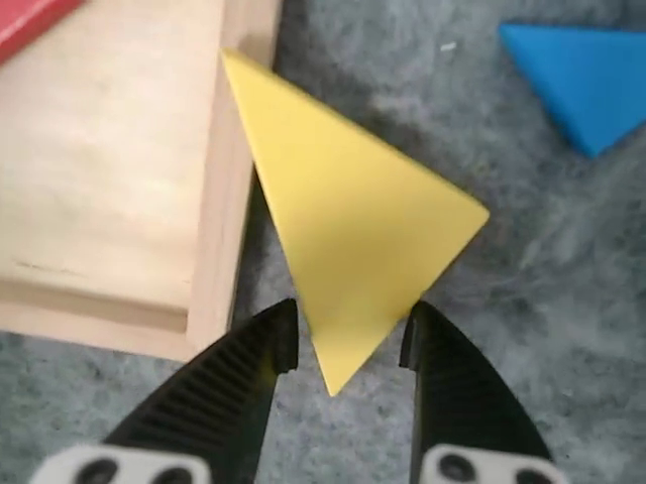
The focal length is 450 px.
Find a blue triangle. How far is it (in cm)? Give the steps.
Pixel: (586, 81)
Edges: (572, 27), (572, 143)
Span in the image = 143 − 27 = 116 px
Physical span ≈ 2.5 cm
Distance from the camera = focal length × physical span / span in the image = 450 × 2.5 / 116 = 9.7 cm
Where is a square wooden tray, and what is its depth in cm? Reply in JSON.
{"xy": [227, 203], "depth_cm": 10.9}
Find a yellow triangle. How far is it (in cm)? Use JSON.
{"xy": [349, 222], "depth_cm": 10.2}
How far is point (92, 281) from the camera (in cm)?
12.5
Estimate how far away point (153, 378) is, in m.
0.140
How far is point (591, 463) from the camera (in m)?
0.153
